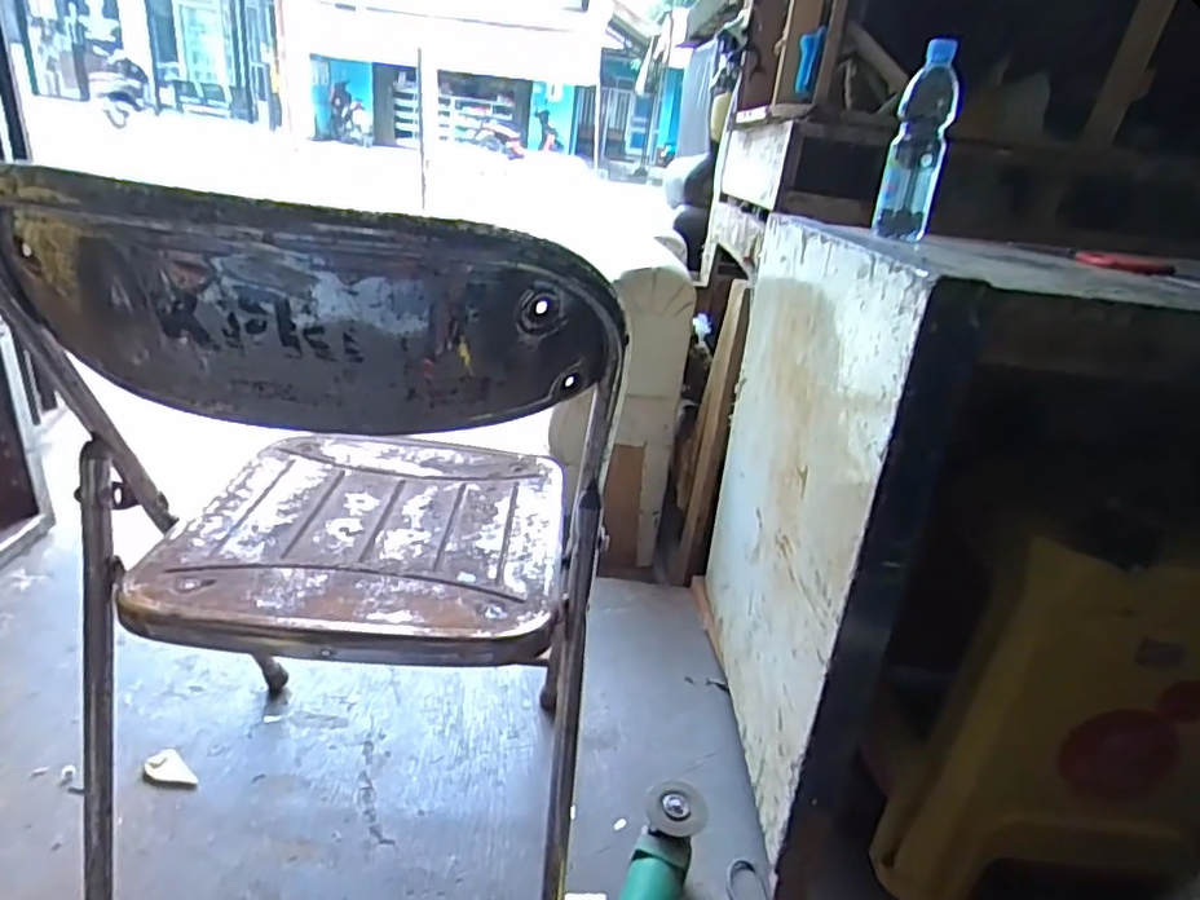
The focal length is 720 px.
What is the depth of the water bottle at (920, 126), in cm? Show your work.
Opposite edges: (946, 38), (893, 238)
Actual size ~ 25.8 cm
Size in pixels = sqrt((946 - 893)**2 + (238 - 38)**2) = 207 px
Depth = focal length * actual size / size in pixels = 720 * 25.8 / 207 = 89.7 cm
